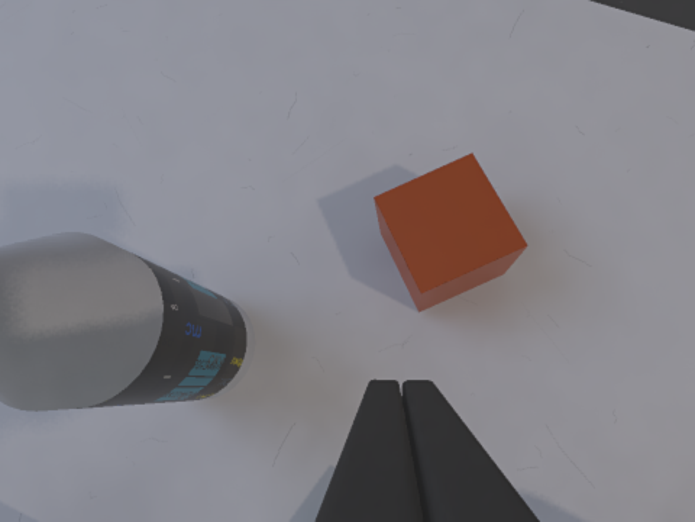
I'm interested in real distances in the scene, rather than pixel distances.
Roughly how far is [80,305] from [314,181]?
7.46 inches

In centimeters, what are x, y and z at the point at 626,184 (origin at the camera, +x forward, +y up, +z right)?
(27.5, 4.9, 18.0)

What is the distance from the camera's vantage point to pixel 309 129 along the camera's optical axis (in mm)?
319

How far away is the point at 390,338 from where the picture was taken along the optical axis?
269mm

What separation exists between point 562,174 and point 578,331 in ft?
0.34

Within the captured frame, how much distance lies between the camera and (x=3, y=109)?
1.204 feet

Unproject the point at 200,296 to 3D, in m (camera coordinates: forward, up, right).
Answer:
(0.220, -0.018, -0.075)

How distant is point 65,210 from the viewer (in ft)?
1.08

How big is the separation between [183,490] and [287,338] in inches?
4.30

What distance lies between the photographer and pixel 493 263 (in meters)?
0.22

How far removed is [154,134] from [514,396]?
1.048ft

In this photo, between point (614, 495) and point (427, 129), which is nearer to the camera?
point (614, 495)

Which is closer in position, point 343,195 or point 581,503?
point 581,503

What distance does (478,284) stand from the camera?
0.27 m

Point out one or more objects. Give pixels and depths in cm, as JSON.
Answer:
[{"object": "bottle", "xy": [65, 322], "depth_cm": 14.0}, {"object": "cube", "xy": [448, 232], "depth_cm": 22.2}]

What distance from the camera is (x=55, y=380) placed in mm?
144

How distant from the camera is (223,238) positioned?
0.999ft
